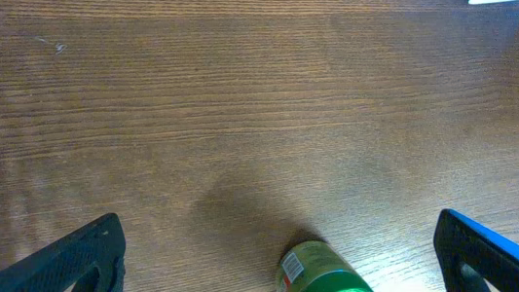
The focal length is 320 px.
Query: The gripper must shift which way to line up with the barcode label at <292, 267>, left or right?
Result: right
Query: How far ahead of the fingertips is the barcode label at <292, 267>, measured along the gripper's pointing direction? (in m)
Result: 0.11
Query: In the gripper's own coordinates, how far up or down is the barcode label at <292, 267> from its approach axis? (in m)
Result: down 0.16
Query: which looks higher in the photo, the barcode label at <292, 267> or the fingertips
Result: the fingertips
